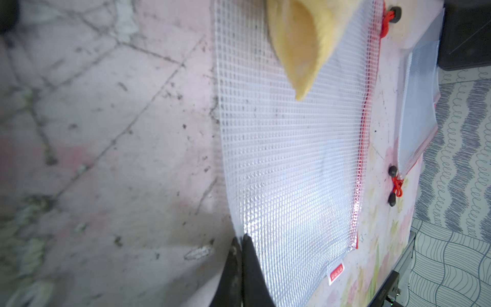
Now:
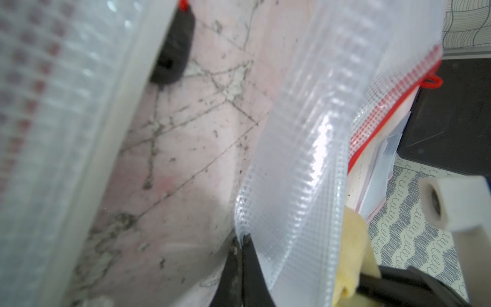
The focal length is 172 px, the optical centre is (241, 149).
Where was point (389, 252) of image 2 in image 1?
[459, 186]
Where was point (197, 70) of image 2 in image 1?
[53, 13]
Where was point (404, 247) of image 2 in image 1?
[479, 175]
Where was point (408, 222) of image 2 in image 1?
[477, 145]
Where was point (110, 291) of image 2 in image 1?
[61, 277]
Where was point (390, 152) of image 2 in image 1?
[427, 69]
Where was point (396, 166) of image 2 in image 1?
[444, 85]
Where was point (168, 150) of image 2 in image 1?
[59, 116]
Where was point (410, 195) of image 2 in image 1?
[473, 112]
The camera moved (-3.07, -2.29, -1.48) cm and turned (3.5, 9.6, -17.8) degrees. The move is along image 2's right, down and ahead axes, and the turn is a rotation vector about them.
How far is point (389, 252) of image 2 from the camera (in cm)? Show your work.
In image 1: (459, 186)
Lens distortion: small, but non-square pixels can throw off triangulation
Depth by eye ≈ 50.4 cm
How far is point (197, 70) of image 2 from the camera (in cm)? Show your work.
In image 1: (53, 13)
Lens distortion: small, but non-square pixels can throw off triangulation
Depth by eye ≈ 5.5 cm
